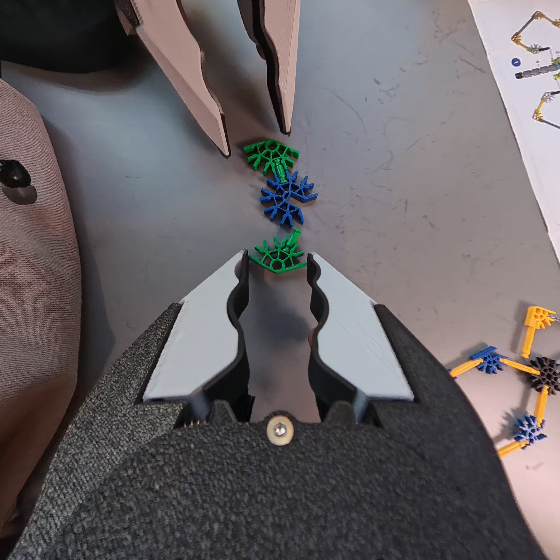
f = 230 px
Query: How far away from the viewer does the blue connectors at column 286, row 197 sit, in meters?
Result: 0.160 meters.
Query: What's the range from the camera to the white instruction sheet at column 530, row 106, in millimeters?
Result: 172 millimeters.
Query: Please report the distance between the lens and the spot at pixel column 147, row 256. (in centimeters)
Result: 15.6 centimeters.
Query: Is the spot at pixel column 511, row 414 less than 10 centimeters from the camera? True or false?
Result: False.
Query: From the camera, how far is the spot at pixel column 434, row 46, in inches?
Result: 6.9 inches.
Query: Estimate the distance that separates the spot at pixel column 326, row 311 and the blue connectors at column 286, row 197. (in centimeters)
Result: 9.8 centimeters.
